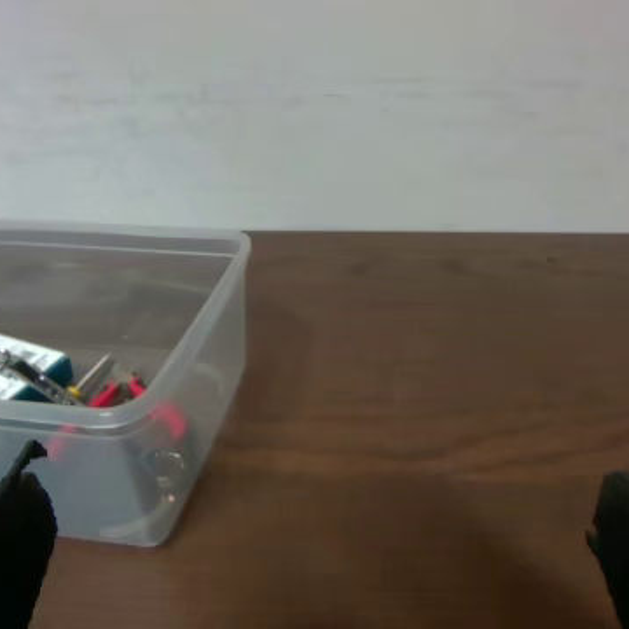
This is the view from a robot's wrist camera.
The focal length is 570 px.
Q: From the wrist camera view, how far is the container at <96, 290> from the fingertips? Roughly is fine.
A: 14 in.
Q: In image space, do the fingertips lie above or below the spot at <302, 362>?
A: Below.
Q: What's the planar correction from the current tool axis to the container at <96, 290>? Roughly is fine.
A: Left: 6 in, down: 3 in.
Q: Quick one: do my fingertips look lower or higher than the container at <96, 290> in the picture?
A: Lower.
